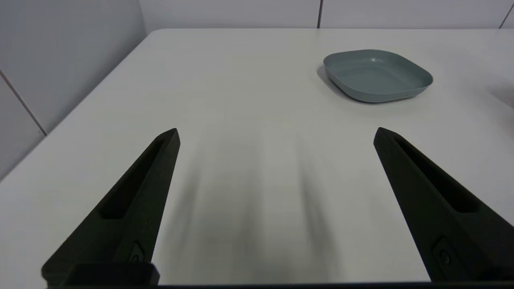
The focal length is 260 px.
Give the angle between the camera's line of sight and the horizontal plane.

41 degrees.

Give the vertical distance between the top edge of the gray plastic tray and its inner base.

0.7 inches.

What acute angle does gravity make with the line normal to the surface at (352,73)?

3 degrees.

